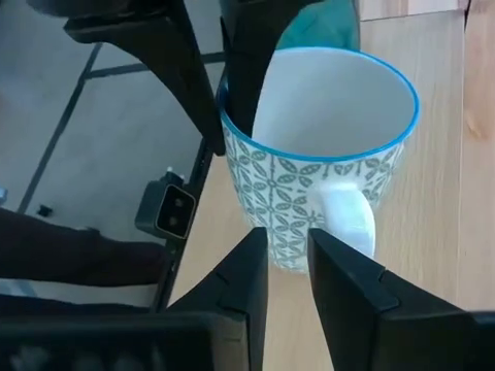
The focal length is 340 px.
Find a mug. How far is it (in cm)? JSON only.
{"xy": [311, 166], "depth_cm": 11.6}
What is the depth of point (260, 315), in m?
0.080
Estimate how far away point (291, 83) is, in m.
0.166
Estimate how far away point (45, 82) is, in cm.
221.6
